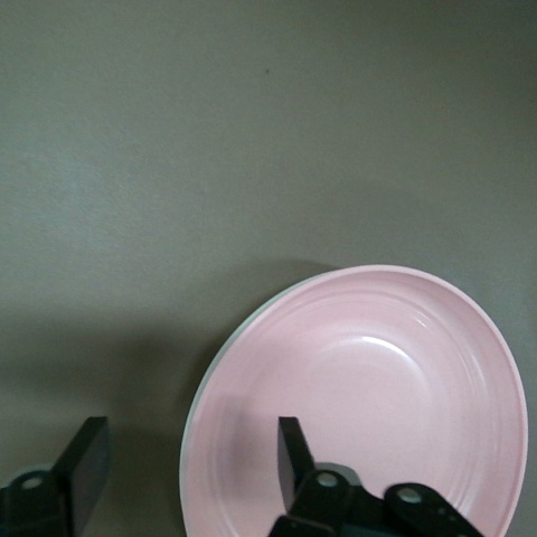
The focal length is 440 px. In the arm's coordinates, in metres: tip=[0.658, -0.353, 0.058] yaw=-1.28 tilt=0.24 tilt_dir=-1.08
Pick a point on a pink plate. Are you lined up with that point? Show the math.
Pink plate: at (396, 374)
Where the gripper would land: (170, 388)
Offset right in the image ≈ 0.127 m
Offset up in the image ≈ 0.001 m
Image right, in the arm's axes = (cos(yaw), sin(yaw)) = (cos(-1.28), sin(-1.28)) = (0.287, -0.958)
Image up, in the arm's axes = (-sin(yaw), cos(yaw)) = (0.958, 0.287)
Move = offset right × image right + offset up × image up = 0.127 × (0.287, -0.958) + 0.001 × (0.958, 0.287) = (0.037, -0.121) m
New position = tip + move = (0.658, -0.353) + (0.037, -0.121) = (0.695, -0.474) m
Distance to move = √(0.037² + (-0.121)²) = 0.127 m
Lined up (within 0.02 m)? 0.127 ≥ 0.02, so no
